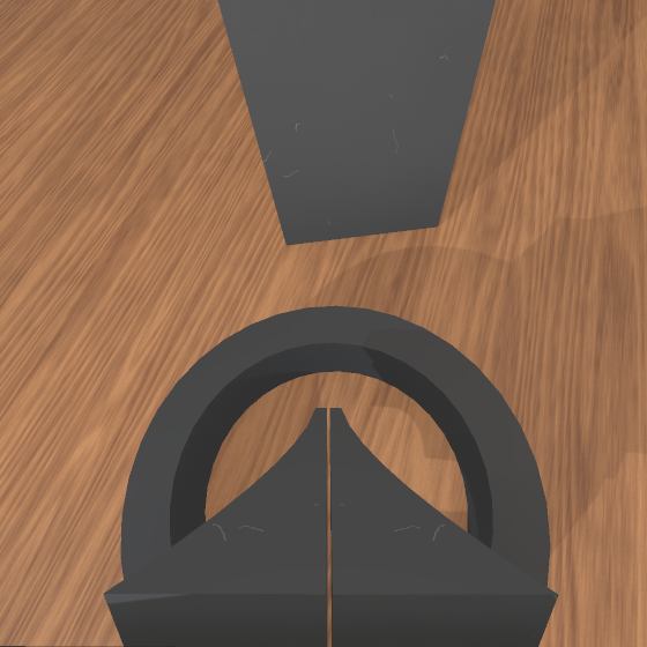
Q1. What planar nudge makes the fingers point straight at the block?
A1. 0.8 cm to the right, 8.0 cm up

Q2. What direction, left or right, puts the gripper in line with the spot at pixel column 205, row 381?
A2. left

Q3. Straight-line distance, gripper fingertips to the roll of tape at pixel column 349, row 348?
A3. 2.3 cm

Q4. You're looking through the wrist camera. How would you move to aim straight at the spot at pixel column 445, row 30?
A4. 2.7 cm to the right, 9.5 cm up

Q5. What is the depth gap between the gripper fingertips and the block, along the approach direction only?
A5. 3.5 cm

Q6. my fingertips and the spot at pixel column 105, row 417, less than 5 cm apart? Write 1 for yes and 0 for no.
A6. 0

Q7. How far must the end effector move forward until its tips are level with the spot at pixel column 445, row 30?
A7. 2.5 cm

